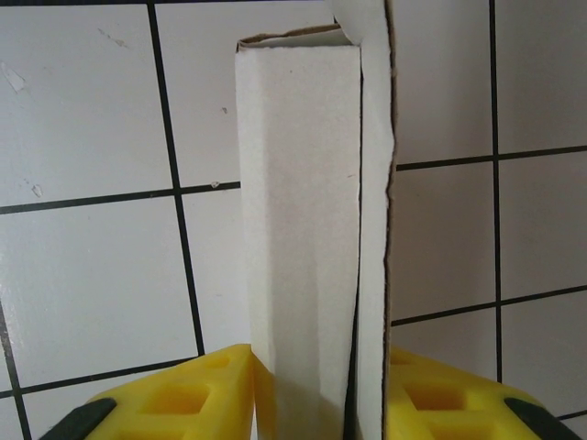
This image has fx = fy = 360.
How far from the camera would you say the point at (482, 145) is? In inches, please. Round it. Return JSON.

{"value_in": 9}

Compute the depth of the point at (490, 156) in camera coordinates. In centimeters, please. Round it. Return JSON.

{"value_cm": 23}

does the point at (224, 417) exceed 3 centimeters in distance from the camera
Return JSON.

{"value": true}

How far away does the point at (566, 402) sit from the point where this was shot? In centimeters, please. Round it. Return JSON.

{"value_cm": 27}

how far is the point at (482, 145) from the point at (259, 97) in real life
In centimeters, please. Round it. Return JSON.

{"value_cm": 21}

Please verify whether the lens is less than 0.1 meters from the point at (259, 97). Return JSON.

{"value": true}

